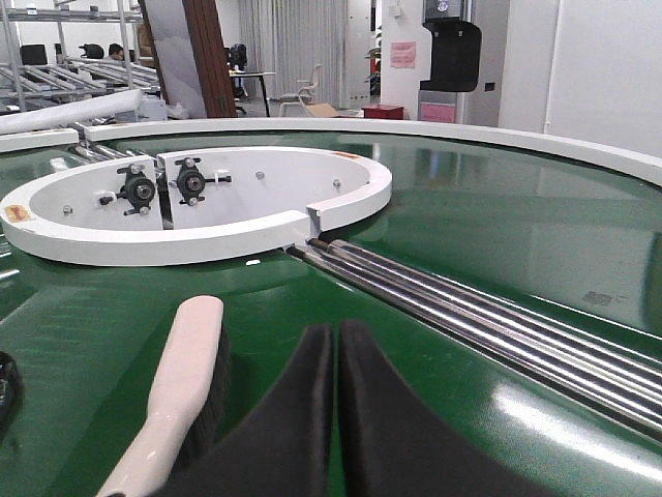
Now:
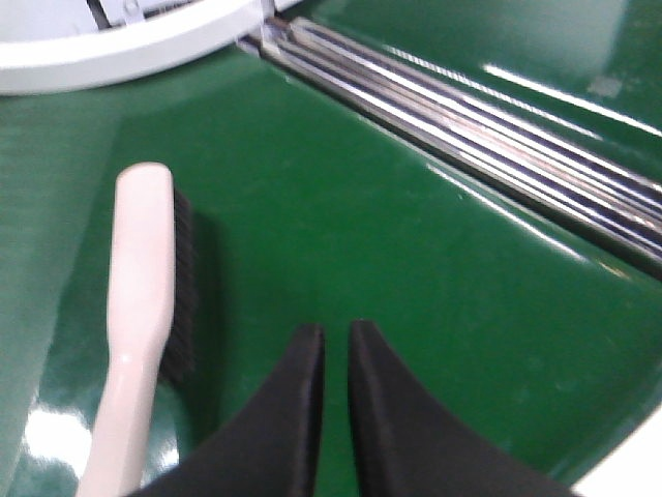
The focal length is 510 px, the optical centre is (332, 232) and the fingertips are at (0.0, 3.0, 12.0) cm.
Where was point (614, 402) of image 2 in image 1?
out of view
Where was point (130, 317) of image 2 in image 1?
[171, 388]
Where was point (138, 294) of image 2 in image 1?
[181, 375]
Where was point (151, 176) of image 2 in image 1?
[206, 303]
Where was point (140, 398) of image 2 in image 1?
[168, 443]
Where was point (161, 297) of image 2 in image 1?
[201, 379]
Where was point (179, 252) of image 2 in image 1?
[218, 362]
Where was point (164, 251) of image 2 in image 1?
[209, 350]
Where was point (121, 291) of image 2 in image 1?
[167, 371]
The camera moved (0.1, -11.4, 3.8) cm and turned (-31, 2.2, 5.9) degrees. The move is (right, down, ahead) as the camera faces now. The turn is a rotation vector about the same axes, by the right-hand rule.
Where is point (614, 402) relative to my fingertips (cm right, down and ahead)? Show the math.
Match in image 1: out of view, so can't triangulate
Depth by eye: about 28.8 cm
Right of the camera: about 15.7 cm
Down from the camera: about 9.5 cm
From the fingertips = (right, down, depth) - fingertips = (15.7, 9.5, 28.8) - (0.0, 3.0, 12.0) = (15.7, 6.5, 16.8) cm
Between the fingers? no
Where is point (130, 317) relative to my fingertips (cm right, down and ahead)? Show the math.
Match in image 1: (171, 388)
Lens distortion: small
Without the rotation = (171, 388) rotated by (31, -2.2, -5.9) degrees = (155, 122)
Shift in y = 122 - 317 = -195 px
Pixels from centre = 122 - 232 = -110 px
Depth = (focal length * move down - pixels from centre * move ahead) / shift = (510 * (-11.4) - (-110) * 3.8) / (-195) = (-5814 - (-418)) / (-195) = -5396 / (-195) = 27.7 cm
Right of the camera = (x - centre x) * depth / focal length = (130 - 332) * 27.7 / 510 = -11.0 cm
Down from the camera = (y - centre y) * depth / focal length = (317 - 232) * 27.7 / 510 = 4.6 cm
From the fingertips = (right, down, depth) - fingertips = (-11.0, 4.6, 27.7) - (0.0, 3.0, 12.0) = (-11.0, 1.6, 15.7) cm
Between the fingers? no
